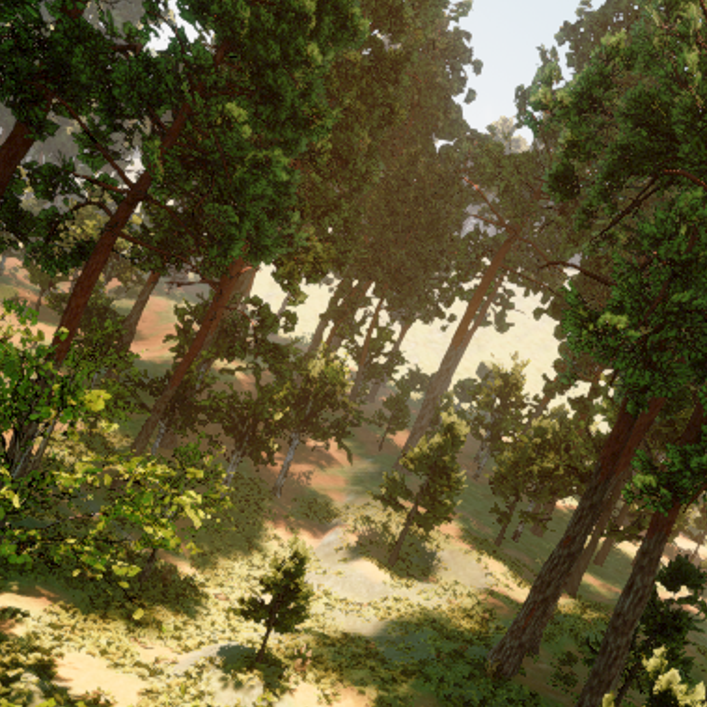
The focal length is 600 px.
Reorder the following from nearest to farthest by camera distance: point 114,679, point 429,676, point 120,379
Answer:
point 114,679, point 429,676, point 120,379

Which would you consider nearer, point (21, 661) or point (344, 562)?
point (21, 661)

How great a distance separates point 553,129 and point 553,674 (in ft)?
115

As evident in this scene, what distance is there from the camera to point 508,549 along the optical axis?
37.8 meters

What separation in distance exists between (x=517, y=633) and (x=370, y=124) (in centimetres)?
2854

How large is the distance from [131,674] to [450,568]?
19.9m

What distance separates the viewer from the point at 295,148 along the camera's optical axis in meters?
21.0

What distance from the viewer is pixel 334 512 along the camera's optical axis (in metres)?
37.7

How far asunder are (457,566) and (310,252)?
60.0ft

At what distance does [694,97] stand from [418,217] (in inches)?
1469

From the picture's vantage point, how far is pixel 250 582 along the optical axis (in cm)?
2863

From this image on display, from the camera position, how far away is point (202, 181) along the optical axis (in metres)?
23.4

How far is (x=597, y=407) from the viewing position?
34.2m

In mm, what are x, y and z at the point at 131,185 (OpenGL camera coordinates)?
(-6388, 4823, -19577)

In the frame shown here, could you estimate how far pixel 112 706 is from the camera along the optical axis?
1382cm

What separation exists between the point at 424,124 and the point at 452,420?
37987 millimetres

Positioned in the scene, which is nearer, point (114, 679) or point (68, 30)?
point (114, 679)

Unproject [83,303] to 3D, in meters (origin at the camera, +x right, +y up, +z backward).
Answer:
(-7.86, 1.34, -19.42)

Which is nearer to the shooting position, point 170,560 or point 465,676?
point 465,676

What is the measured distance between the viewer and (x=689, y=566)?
1723cm

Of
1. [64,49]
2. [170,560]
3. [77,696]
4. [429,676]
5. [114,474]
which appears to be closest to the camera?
[77,696]

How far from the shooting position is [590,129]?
18.5m

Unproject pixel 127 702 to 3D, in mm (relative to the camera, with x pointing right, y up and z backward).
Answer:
(-5225, -8256, -14067)
